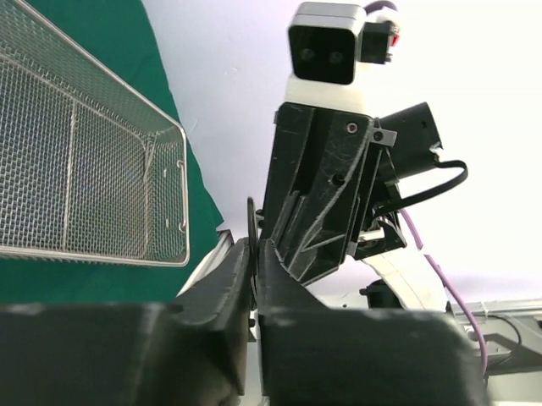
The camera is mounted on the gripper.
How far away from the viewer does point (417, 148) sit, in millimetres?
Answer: I'd say 261 millimetres.
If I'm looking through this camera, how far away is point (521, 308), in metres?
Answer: That's 0.786 metres.
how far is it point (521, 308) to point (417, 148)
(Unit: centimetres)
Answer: roughly 77.1 centimetres
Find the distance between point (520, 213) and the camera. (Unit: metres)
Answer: Maybe 0.731 metres.
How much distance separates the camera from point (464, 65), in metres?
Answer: Looks like 0.636 metres.
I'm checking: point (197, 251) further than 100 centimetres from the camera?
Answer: No.
